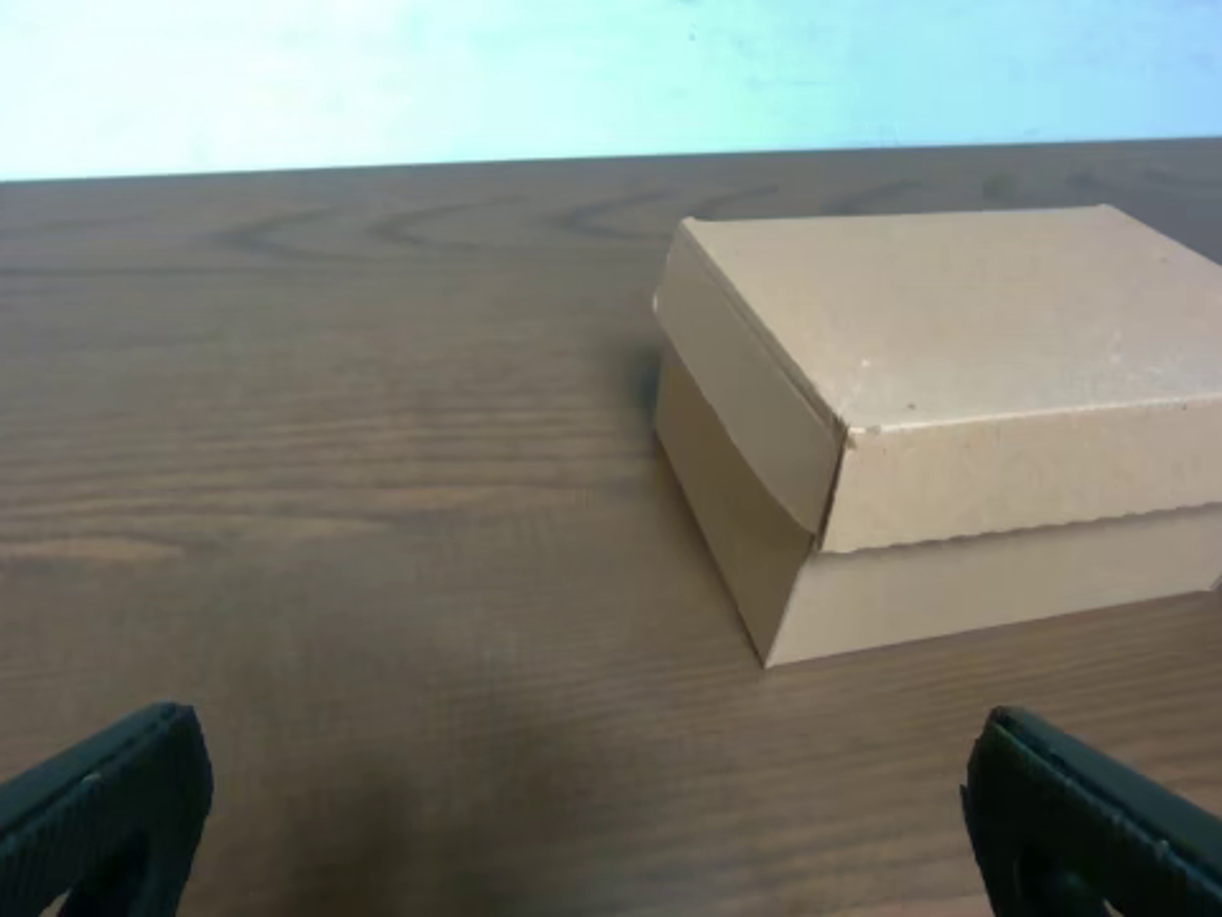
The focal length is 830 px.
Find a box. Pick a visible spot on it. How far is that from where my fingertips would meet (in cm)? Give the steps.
Where the fingertips would meet: pixel (573, 752), depth ~ 9.5 cm
Box: pixel (1001, 416), depth ~ 21.9 cm
Forward = object depth - fingertip depth = 21.9 - 9.5 = 12.4 cm
Right of the fingertips ~ 11.2 cm
Down from the fingertips ~ -4.5 cm
Straight-line distance = sqrt(forward**2 + right**2 + down**2) = sqrt(12.4**2 + 11.2**2 + (-4.5)**2) = 17.3 cm
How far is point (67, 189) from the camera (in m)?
0.522
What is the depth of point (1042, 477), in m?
0.237
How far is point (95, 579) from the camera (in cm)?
29.1
